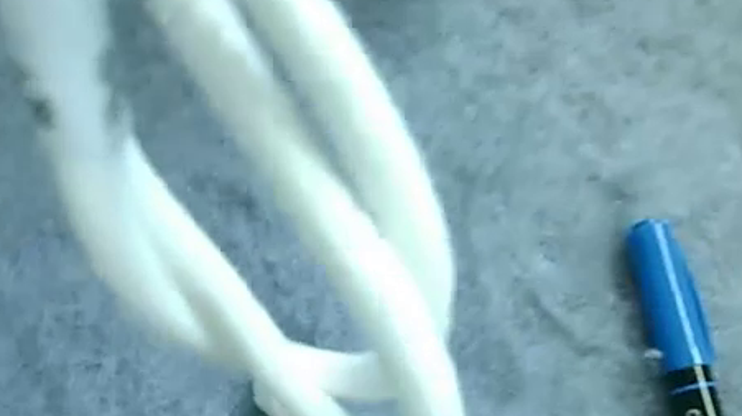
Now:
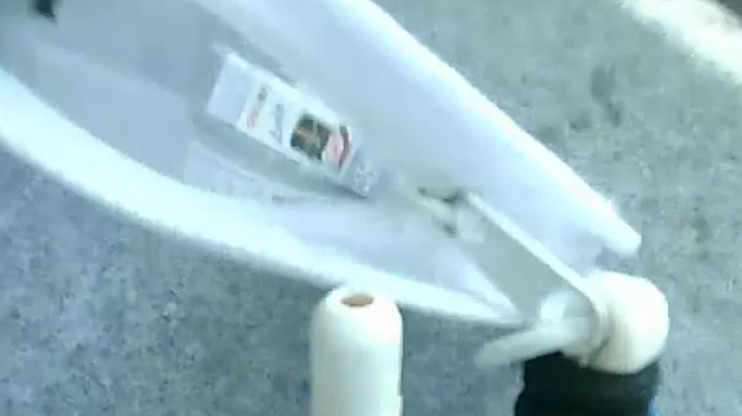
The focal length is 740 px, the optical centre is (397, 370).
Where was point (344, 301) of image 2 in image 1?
moved
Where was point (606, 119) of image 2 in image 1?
out of view
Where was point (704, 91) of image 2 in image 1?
out of view
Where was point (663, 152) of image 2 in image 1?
out of view
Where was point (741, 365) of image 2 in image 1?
out of view
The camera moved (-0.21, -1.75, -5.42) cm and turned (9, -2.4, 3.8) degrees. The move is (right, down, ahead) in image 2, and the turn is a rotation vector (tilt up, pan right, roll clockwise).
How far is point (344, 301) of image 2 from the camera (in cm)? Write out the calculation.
Same point in image 1: it moved, so can't triangulate
Estimated depth ≈ 11.0 cm
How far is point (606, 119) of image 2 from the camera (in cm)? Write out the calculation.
Same point in image 1: out of view, so can't triangulate
Estimated depth ≈ 31.1 cm
